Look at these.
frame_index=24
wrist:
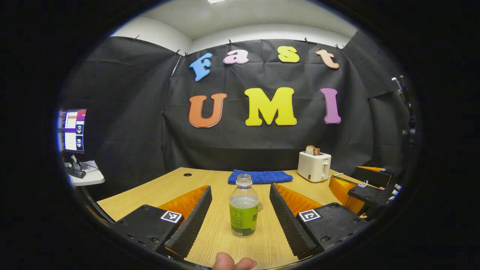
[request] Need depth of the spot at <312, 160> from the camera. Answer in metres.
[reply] 0.49 m.
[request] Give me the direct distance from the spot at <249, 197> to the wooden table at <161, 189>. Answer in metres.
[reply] 0.44 m.
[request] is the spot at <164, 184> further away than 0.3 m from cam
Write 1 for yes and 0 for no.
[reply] 1
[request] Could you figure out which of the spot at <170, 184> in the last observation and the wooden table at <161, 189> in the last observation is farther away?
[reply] The spot at <170, 184> in the last observation.
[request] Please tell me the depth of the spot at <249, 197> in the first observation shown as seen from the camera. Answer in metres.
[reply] 0.18 m.
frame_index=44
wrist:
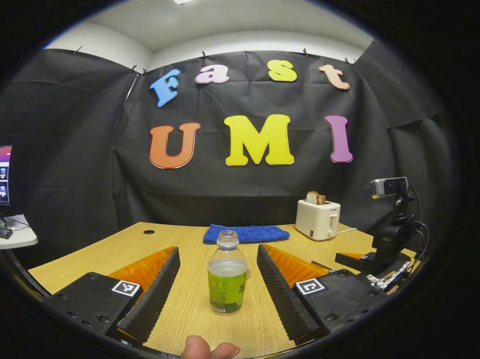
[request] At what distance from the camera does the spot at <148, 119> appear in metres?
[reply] 0.79 m.
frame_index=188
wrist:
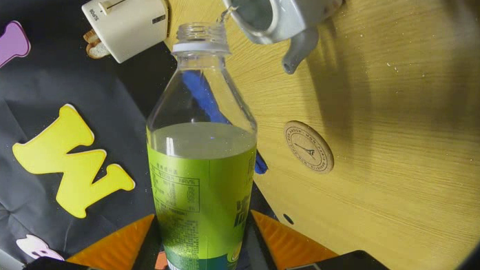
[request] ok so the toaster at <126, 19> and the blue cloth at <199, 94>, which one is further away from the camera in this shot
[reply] The toaster.
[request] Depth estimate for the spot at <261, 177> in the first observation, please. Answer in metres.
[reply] 0.56 m.
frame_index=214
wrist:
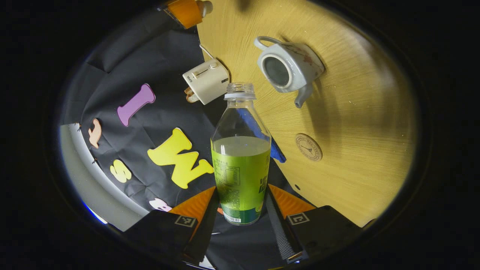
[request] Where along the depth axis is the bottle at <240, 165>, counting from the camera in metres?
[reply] 0.09 m.
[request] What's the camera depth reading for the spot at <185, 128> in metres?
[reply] 0.59 m.
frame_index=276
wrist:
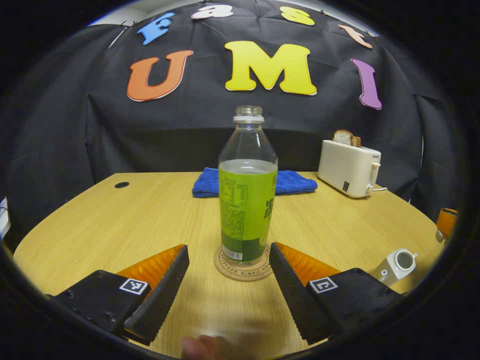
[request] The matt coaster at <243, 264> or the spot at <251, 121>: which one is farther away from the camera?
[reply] The matt coaster at <243, 264>.
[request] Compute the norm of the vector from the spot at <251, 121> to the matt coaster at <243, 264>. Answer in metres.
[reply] 0.17 m.
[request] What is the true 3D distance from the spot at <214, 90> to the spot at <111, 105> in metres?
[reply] 0.45 m.
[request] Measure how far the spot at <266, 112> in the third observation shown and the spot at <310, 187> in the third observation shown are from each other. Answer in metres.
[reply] 0.17 m.
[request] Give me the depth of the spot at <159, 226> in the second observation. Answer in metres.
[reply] 0.66 m.
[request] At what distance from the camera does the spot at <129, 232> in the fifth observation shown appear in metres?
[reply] 0.20 m.
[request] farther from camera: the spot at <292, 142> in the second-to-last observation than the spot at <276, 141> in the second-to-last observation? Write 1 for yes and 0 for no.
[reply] 0
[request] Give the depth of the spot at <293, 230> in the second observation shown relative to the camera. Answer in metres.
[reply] 0.67 m.
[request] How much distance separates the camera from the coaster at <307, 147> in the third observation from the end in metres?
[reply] 0.30 m.
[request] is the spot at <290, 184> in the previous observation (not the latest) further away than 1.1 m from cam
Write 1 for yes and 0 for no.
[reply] 0
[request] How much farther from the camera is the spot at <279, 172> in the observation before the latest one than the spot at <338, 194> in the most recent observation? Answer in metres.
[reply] 0.30 m.
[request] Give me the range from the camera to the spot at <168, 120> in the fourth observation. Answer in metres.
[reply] 0.57 m.
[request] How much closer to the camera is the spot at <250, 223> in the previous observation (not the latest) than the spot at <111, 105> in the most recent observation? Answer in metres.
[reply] 0.32 m.
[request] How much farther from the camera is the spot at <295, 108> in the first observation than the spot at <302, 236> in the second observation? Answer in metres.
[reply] 0.10 m.
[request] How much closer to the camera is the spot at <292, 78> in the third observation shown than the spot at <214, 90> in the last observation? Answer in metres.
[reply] 0.22 m.
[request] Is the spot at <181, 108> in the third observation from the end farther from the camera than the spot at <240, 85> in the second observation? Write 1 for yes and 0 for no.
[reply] 0
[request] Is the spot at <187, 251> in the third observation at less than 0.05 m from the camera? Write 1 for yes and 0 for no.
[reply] 0
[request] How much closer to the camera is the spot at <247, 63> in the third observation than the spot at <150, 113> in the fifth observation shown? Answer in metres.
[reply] 0.18 m.
